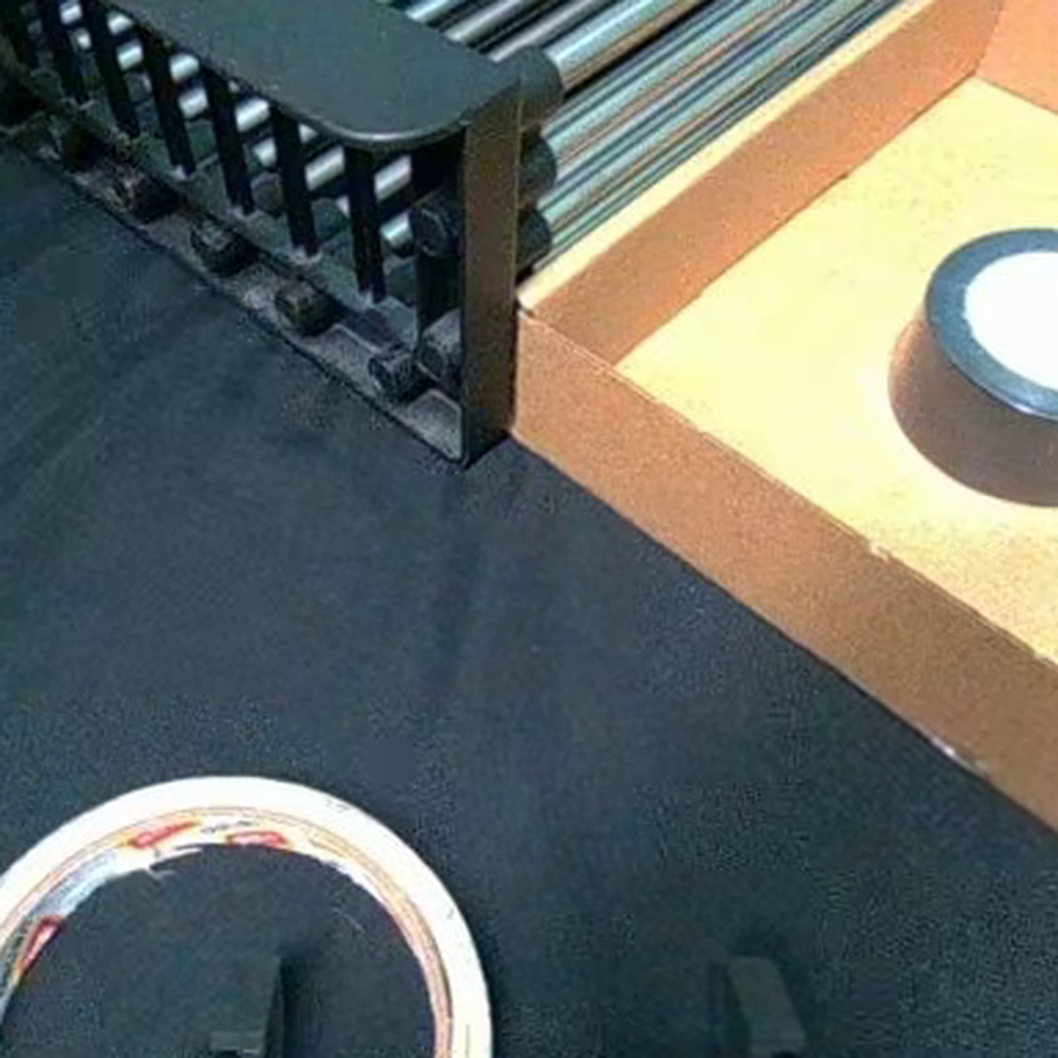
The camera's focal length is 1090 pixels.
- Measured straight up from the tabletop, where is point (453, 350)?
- Its height is 1.2 inches.
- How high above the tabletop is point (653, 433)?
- It's 1.1 inches up.
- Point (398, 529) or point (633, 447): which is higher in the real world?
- Point (633, 447) is higher.
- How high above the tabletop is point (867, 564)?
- Its height is 1.2 inches.
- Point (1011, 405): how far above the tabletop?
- It's 1.0 inches up.
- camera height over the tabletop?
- It's 7.4 inches up.
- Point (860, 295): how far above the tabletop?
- Its height is 0.0 inches.
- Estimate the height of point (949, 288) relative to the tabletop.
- It's 1.0 inches up.
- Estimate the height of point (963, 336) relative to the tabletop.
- It's 1.0 inches up.
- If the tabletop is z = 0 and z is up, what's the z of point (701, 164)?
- It's 1.5 inches up.
